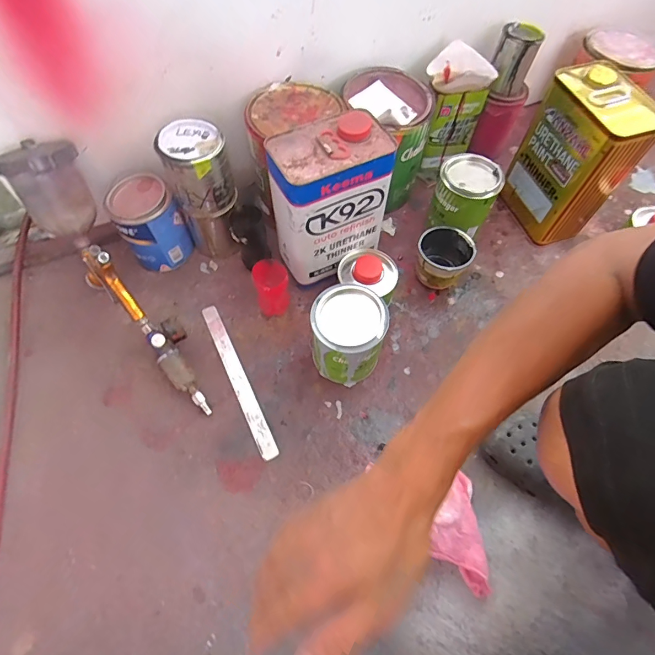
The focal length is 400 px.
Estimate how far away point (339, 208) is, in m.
0.59
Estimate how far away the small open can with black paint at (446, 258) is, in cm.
72.0
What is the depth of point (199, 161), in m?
0.60
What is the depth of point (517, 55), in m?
0.72
